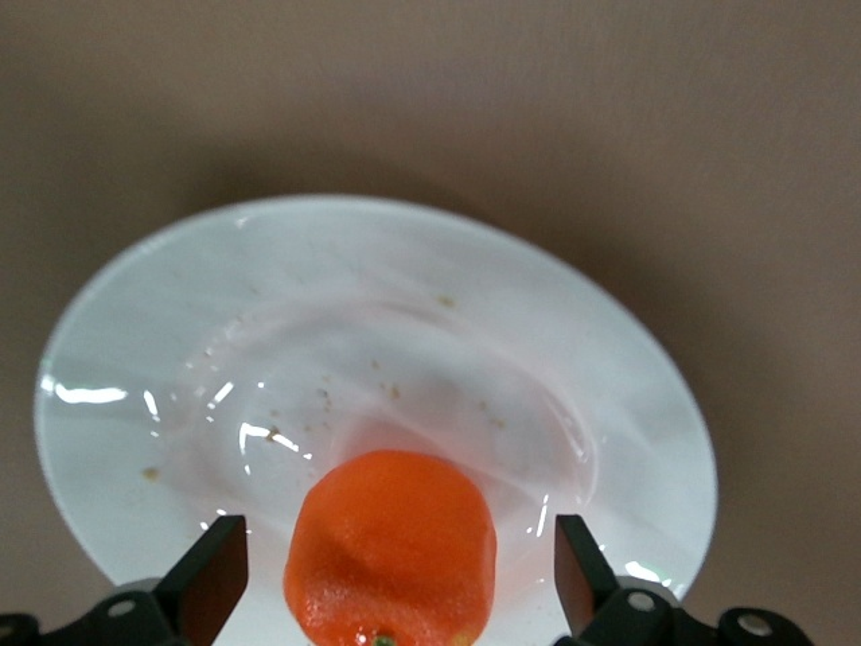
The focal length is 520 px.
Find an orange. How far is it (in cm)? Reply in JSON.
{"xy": [393, 548], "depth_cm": 15.6}
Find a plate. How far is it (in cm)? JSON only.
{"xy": [267, 342], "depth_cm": 17.5}
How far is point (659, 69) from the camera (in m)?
0.135
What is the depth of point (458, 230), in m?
0.128
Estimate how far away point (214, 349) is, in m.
0.175
